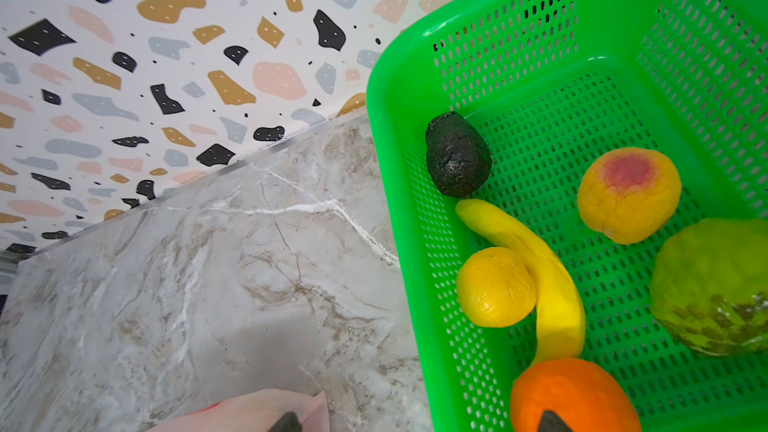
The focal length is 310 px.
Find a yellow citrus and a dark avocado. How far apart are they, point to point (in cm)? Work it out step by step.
Yellow citrus: at (496, 288), depth ≈ 21.2 cm
Dark avocado: at (457, 157), depth ≈ 26.5 cm
Offset in the image plane ≈ 9.9 cm
Depth offset = 26.5 - 21.2 = 5.3 cm
Total distance = √(offset in the image plane² + depth offset²) = √(9.9² + 5.3²) = 11.2 cm
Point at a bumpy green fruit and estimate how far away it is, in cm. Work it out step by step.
Position in the image: (745, 288)
Opposite edges: (747, 219), (747, 353)
Apparent span = 353 - 219 = 134 px
Actual span ≈ 6.9 cm
Depth = focal length · actual span / apparent span = 310 · 6.9 / 134 = 16.0 cm
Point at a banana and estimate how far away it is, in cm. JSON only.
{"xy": [545, 283], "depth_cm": 22.6}
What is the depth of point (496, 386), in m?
0.23
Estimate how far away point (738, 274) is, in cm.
16.0
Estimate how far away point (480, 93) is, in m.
0.32
